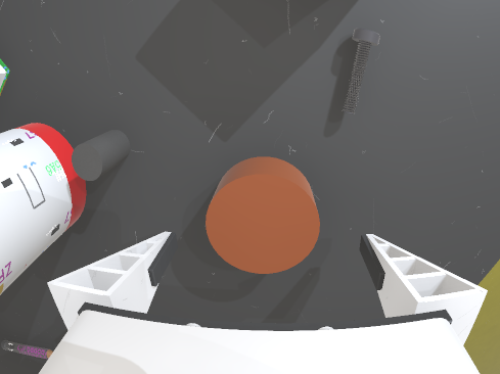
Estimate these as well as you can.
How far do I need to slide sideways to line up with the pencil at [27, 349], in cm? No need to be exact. Left 23 cm.
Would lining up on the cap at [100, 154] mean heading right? No.
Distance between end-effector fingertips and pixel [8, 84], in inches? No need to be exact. 7 in.
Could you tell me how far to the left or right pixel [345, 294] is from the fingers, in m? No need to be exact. Right 0.04 m.
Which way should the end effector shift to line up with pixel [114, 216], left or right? Left.
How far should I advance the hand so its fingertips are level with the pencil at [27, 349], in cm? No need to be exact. 1 cm.
